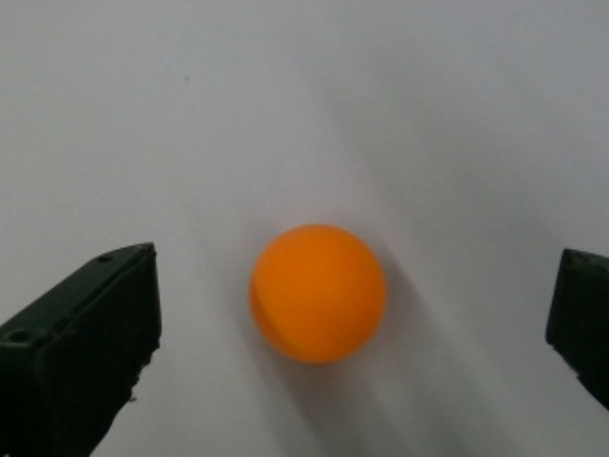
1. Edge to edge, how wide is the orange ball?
3.8 cm
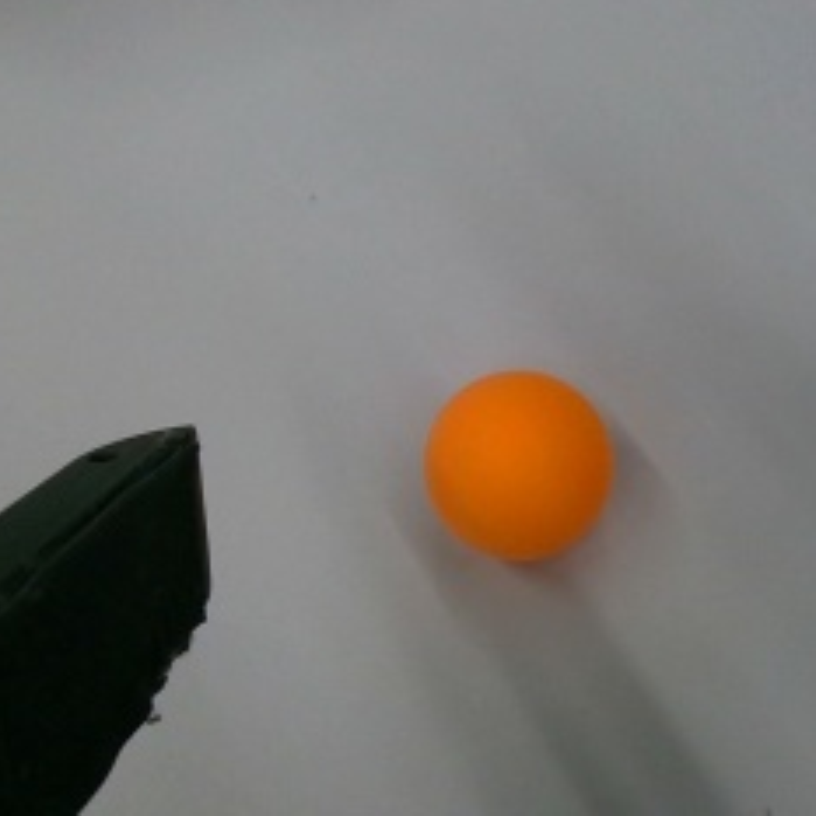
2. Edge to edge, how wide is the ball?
3.8 cm
